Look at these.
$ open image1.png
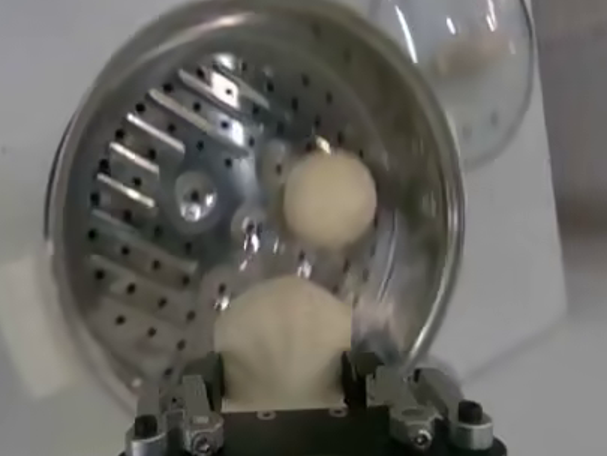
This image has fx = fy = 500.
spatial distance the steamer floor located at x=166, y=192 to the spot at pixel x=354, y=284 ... 0.181 m
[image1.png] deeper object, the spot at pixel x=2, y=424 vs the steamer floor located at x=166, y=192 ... the spot at pixel x=2, y=424
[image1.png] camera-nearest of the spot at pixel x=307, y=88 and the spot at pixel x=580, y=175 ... the spot at pixel x=307, y=88
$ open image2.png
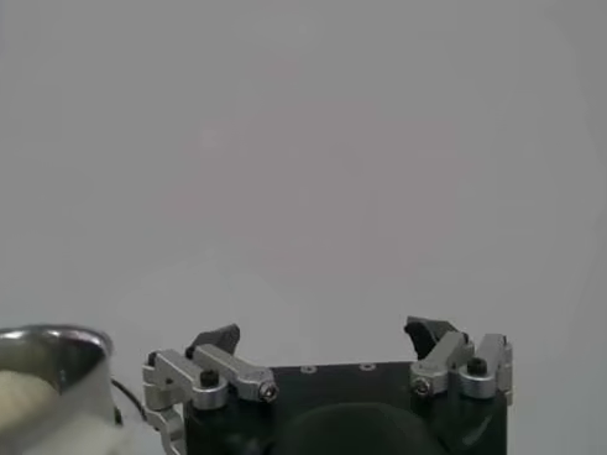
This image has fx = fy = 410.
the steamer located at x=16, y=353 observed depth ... 0.421 m
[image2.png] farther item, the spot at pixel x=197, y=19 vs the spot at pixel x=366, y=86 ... the spot at pixel x=197, y=19
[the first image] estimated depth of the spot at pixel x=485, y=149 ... 0.690 m
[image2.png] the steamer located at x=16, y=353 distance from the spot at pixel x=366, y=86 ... 0.471 m
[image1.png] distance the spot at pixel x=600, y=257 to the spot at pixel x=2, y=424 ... 1.028 m
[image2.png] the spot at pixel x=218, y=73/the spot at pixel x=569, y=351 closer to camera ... the spot at pixel x=569, y=351
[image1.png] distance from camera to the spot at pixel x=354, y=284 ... 0.434 m
